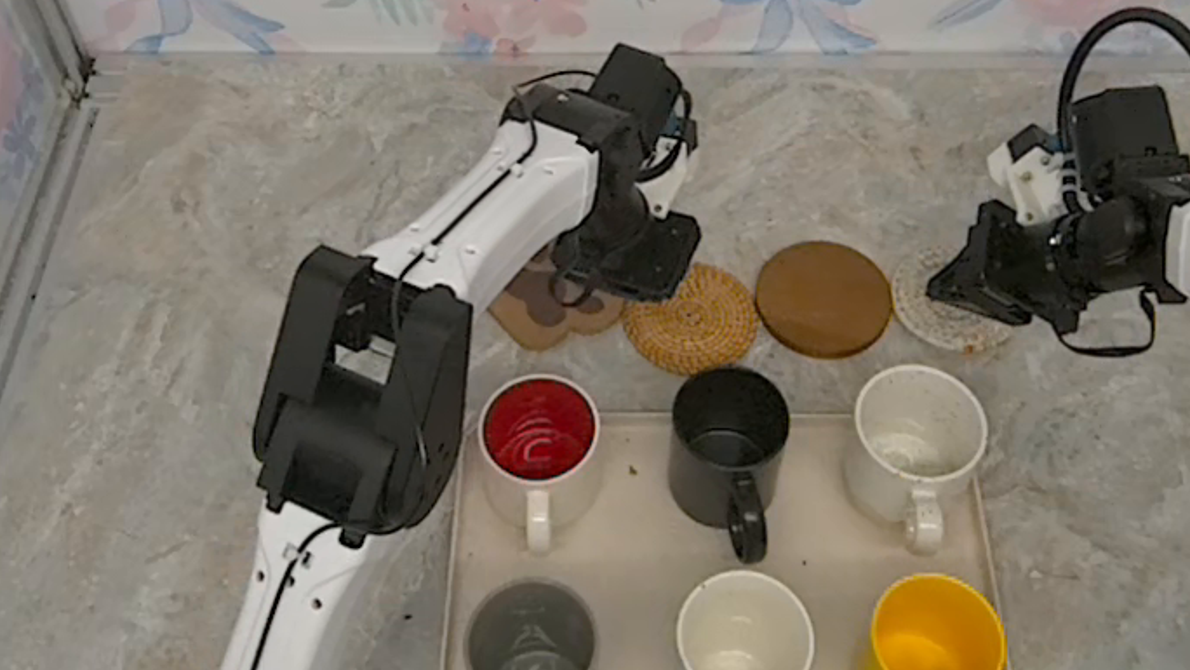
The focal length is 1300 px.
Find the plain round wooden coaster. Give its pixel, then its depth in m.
(820, 300), 1.059 m
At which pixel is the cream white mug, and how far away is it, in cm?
(921, 439), 96.1 cm
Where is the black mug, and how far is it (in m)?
(728, 437), 0.963 m
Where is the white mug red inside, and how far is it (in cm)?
(538, 439), 95.3 cm
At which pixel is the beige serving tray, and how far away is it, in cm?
(632, 559), 92.4 cm
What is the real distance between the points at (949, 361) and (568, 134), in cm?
41.1
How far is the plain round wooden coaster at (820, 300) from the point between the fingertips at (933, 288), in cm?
9.9
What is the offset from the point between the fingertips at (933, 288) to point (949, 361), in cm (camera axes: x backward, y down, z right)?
-2.7, 6.0, 1.9
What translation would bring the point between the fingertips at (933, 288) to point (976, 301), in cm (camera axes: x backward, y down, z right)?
7.9, 0.4, 1.2
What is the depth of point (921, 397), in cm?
91.5
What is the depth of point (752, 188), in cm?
114.1
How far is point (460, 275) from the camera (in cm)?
66.6
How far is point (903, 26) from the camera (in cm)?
124.8
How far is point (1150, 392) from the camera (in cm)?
101.2
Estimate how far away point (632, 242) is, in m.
0.929
